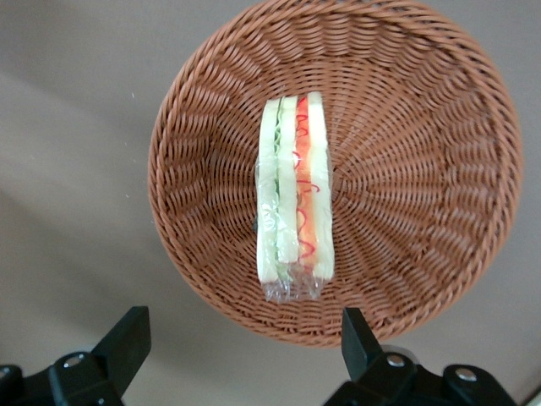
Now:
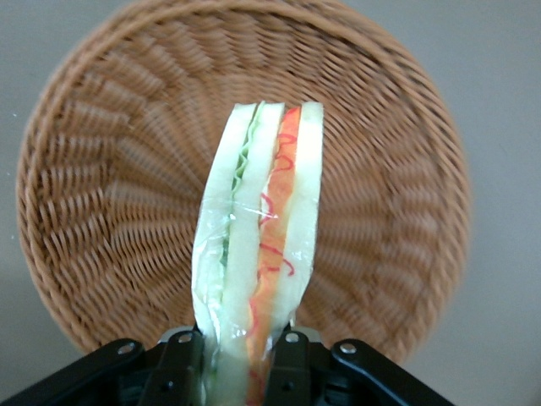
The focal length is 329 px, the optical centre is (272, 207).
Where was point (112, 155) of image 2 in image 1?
[213, 129]
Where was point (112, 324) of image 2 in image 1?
[211, 266]
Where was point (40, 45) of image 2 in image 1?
[155, 36]
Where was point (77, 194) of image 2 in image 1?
[188, 162]
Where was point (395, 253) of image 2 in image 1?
[446, 216]
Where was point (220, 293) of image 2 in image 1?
moved
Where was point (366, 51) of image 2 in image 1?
[442, 46]
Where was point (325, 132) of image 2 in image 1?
[395, 112]
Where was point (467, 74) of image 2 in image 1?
[528, 58]
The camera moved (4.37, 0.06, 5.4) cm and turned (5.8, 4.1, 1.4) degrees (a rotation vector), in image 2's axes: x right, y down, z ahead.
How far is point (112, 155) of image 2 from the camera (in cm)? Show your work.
In image 1: (213, 129)
Lens distortion: small
Without the rotation = (213, 129) rotated by (-5.8, -4.1, -1.4) degrees = (188, 164)
Parallax in x = 188 - 112 = 76 px
Pixels from centre = 188 - 272 = -84 px
Depth = (focal length * move right - pixels from centre * move ahead) / parallax = (329 * 4.37 - (-84) * 5.4) / 76 = (1437.73 - (-453.6)) / 76 = 1891.33 / 76 = 24.9 cm
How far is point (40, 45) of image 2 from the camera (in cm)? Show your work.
In image 1: (155, 36)
Lens distortion: small
Without the rotation = (155, 36) rotated by (-5.8, -4.1, -1.4) degrees = (130, 75)
Parallax in x = 130 - 40 = 90 px
Pixels from centre = 130 - 272 = -142 px
Depth = (focal length * move right - pixels from centre * move ahead) / parallax = (329 * 4.37 - (-142) * 5.4) / 90 = (1437.73 - (-766.8)) / 90 = 2204.53 / 90 = 24.5 cm
